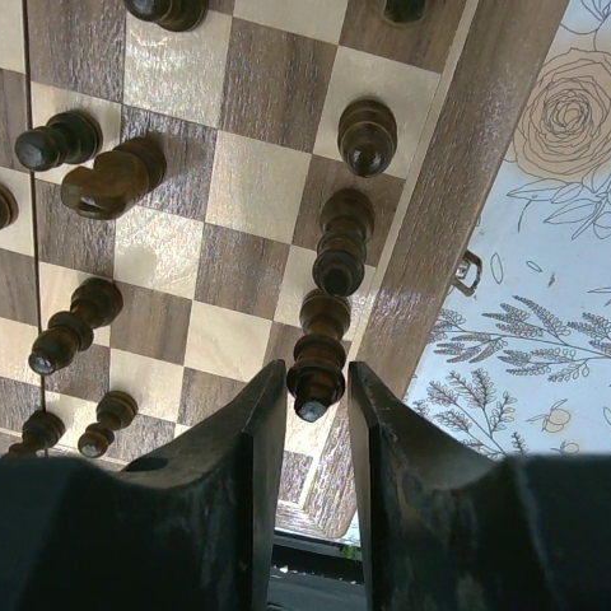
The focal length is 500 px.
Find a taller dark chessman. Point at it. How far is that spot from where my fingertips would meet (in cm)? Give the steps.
Where the fingertips would meet: pixel (313, 376), depth ≈ 14.9 cm
Taller dark chessman: pixel (94, 299), depth ≈ 17.2 cm
Forward = object depth - fingertip depth = 17.2 - 14.9 = 2.3 cm
Right of the fingertips ≈ -7.6 cm
Down from the fingertips ≈ -2.3 cm
Straight-line distance = sqrt(forward^2 + right^2 + down^2) = sqrt(2.3^2 + (-7.6)^2 + (-2.3)^2) = 8.3 cm
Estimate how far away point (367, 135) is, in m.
0.111
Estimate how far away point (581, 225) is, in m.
0.179
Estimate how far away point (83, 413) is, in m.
0.213
